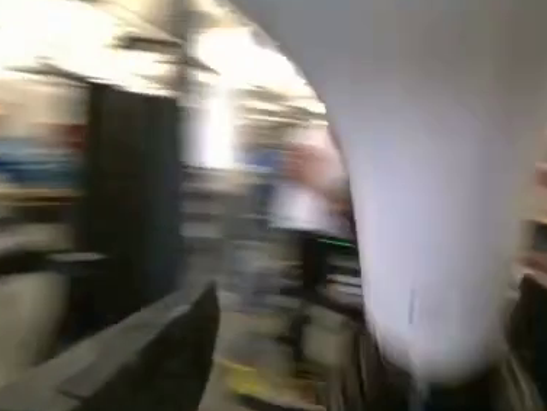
Tell me the distance from the viewpoint to pixel [193, 395].
a. 88.7 centimeters
b. 9.2 centimeters
c. 41.6 centimeters
d. 19.5 centimeters
b.
Given 6 centimeters, is pixel [546, 352] nearer the camera than that?
a. No
b. Yes
a.
From where this photo was taken, how far away is pixel [539, 314]?
a. 18.5 centimeters
b. 36.9 centimeters
c. 9.3 centimeters
c.
How far into the scene is pixel [199, 334], counting from the camera?
a. 13.3 centimeters
b. 18.9 centimeters
c. 9.3 centimeters
d. 26.9 centimeters
c.
